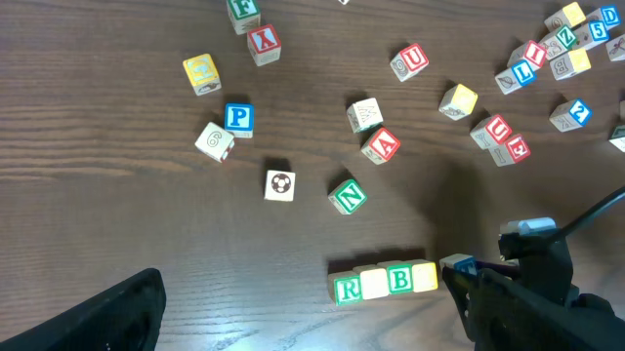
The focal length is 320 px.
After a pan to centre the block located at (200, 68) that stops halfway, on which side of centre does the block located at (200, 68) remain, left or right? Left.
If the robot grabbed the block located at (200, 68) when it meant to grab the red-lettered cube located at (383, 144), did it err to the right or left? Left.
